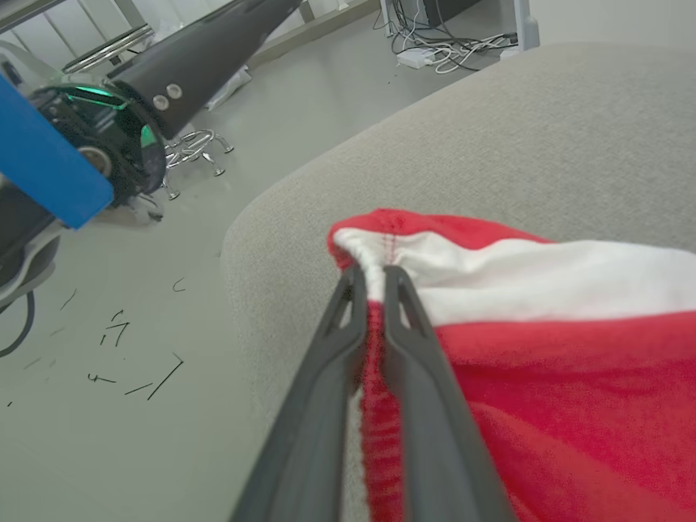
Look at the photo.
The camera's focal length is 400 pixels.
**Question:** Along the viewing direction, how far away is the point at (528, 196)? Report lengths in centimeters.
**Answer:** The depth is 25.3 cm.

**Question:** Compute the depth of the point at (476, 54) in camera coordinates. Report lengths in centimeters.
**Answer:** It's about 152.4 cm away.

**Question:** camera to the point at (55, 333) distance pls
Report lengths in centimeters.
**Answer:** About 127.7 cm.

**Question:** The point at (32, 135) or the point at (685, 182), farther from camera?
**Answer:** The point at (685, 182), by depth.

**Question:** Let me know whether the point at (104, 346) is farther from the camera than 300 cm. Write 1 for yes and 0 for no.
**Answer:** 0

**Question:** Checking: how far is the point at (685, 182) from the point at (55, 333)? Report lengths in centimeters.
**Answer:** My estimate is 155.5 cm.

**Question:** Is the separation between the point at (647, 83) and the camera under 16 cm? Write 1 for yes and 0 for no.
**Answer:** 0

**Question:** Measure the point at (647, 83) to the point at (476, 54), straight line. Report lengths in centimeters.
**Answer:** approx 141.1 cm

